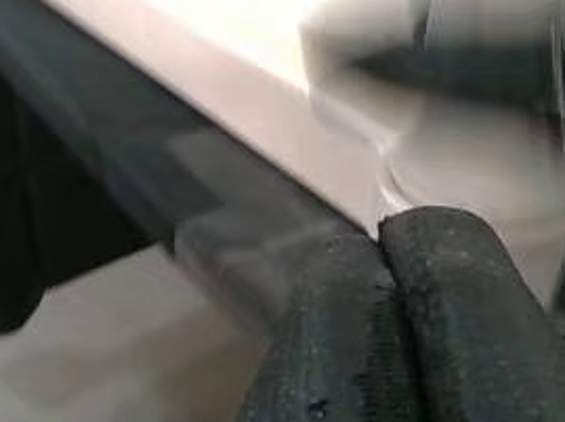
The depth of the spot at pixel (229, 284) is 260 mm.
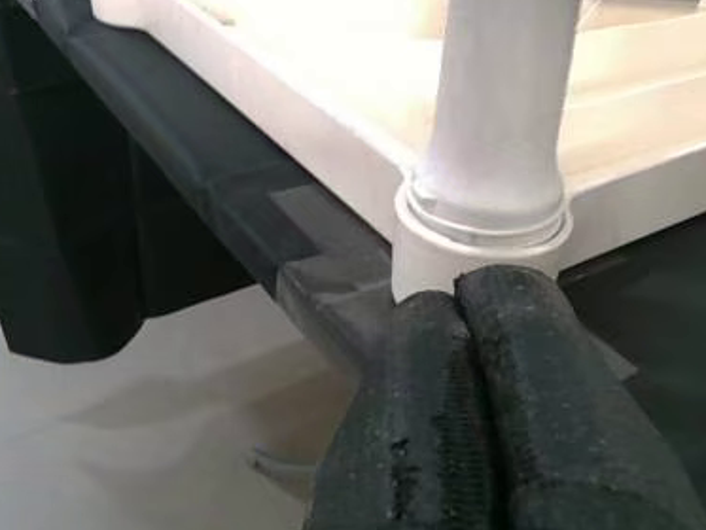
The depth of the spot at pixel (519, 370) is 70 mm.
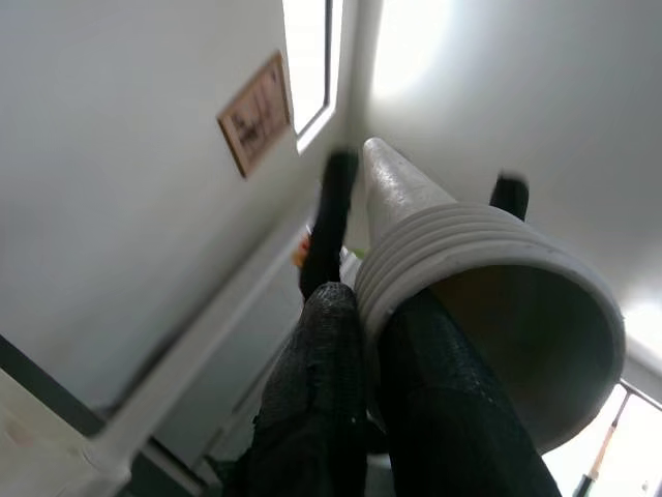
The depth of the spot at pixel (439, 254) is 73 mm.
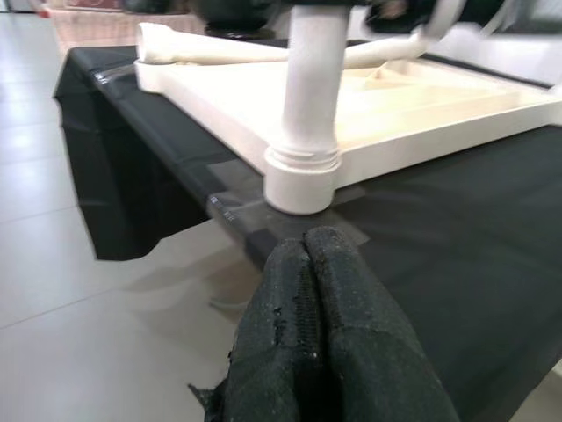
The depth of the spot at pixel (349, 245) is 85 mm.
